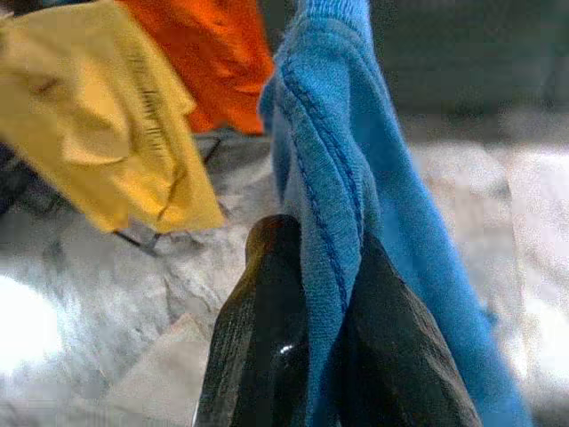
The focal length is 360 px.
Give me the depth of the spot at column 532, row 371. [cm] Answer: Roughly 64.7 cm from the viewpoint.
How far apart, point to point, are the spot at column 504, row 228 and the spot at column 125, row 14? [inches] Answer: Close to 34.4 in.
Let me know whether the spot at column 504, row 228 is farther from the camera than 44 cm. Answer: yes
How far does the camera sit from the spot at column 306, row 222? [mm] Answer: About 64 mm from the camera.
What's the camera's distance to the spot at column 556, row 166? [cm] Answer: I'd say 84.4 cm.
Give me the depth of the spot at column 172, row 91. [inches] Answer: 26.7 in, roughly.
